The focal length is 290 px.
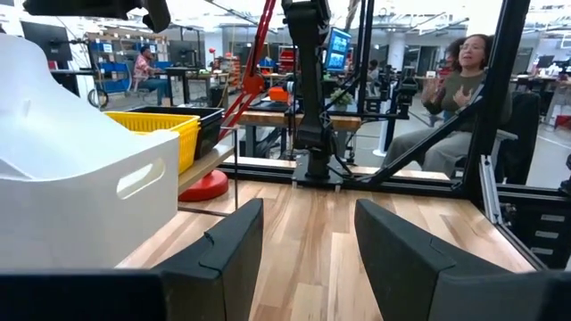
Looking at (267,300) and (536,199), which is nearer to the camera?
(267,300)

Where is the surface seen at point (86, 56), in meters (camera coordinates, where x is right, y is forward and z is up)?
(-2.632, 3.734, 1.389)

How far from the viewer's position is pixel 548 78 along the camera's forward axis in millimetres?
4358

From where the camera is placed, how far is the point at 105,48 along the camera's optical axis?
12.850 feet

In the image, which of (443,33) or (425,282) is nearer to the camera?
(425,282)

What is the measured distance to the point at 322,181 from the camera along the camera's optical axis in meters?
0.711

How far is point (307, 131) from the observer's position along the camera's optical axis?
0.687 meters

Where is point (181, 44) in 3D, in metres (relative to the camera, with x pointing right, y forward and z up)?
(-1.656, 4.493, 1.857)

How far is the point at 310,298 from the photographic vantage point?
0.383m

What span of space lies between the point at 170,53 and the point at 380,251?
515.6cm

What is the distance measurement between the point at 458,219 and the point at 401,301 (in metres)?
0.610

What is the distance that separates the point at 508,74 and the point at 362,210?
666 millimetres

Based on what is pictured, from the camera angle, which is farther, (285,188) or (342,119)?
(342,119)

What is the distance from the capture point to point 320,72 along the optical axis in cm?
62.8

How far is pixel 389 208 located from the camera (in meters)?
0.630

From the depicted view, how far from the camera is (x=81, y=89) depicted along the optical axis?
364.3cm

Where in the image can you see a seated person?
[451,98]

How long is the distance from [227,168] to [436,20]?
4.645 m
